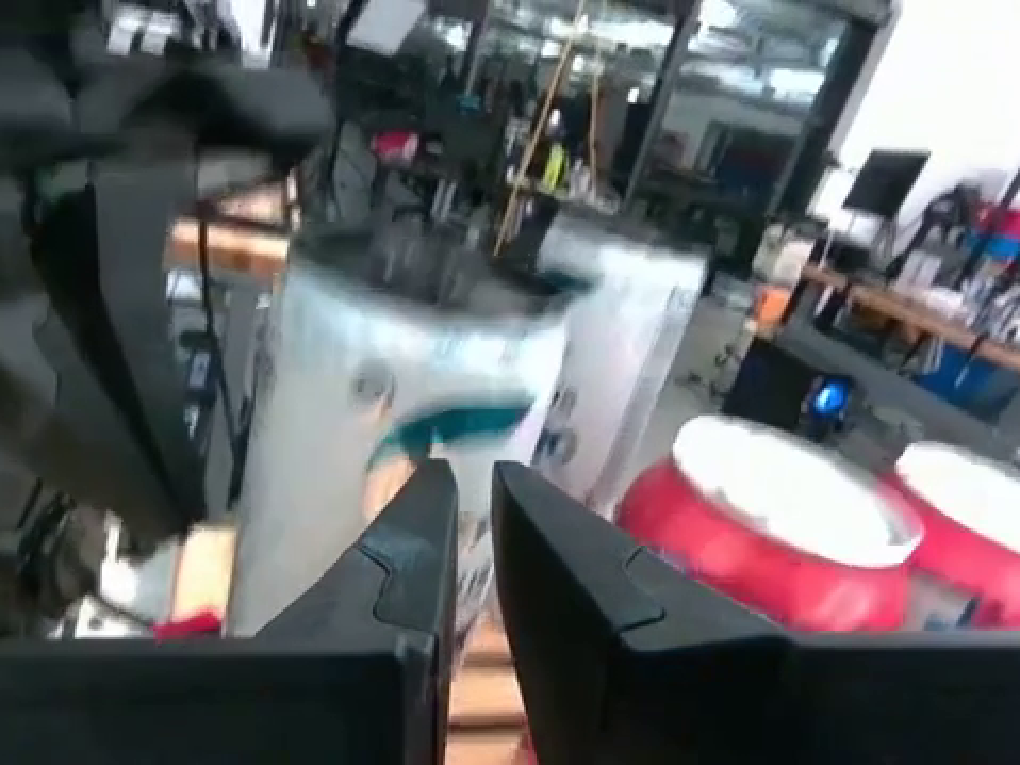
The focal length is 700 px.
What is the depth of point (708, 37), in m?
4.391
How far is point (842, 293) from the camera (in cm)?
320.5
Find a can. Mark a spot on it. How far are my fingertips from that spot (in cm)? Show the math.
Where the fingertips would meet: at (488, 496), depth ≈ 10.9 cm
Can: at (414, 337), depth ≈ 10.6 cm
Forward = object depth - fingertip depth = 10.6 - 10.9 = -0.3 cm
Right of the fingertips ≈ -1.2 cm
Down from the fingertips ≈ -2.5 cm
Total distance = √(forward² + right² + down²) = √((-0.3)² + (-1.2)² + (-2.5)²) = 2.8 cm
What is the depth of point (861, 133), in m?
3.923
